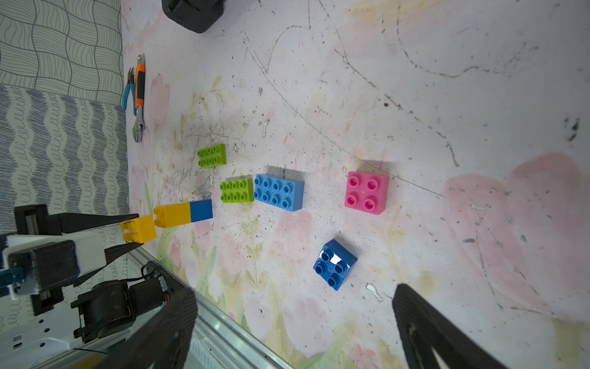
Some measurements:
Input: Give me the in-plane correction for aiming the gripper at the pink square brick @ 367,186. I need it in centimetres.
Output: You'd go 6.3 centimeters right and 0.4 centimeters up.
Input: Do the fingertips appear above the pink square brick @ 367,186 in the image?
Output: No.
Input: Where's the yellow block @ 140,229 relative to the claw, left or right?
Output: Looks like left.
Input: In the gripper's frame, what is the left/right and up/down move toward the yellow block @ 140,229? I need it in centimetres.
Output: Move the gripper 20.5 centimeters left and 9.0 centimeters down.
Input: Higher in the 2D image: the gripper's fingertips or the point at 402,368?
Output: In the 2D image, the gripper's fingertips appear higher than the point at 402,368.
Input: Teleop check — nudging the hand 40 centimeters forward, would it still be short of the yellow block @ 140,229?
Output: no
